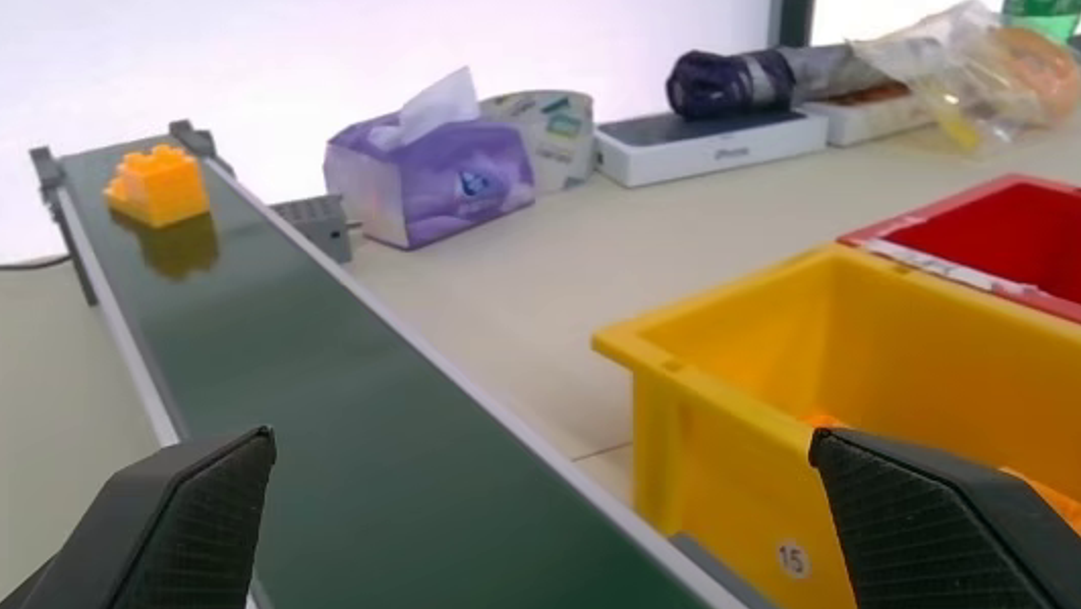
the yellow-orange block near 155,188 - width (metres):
0.04
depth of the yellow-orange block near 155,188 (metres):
0.41
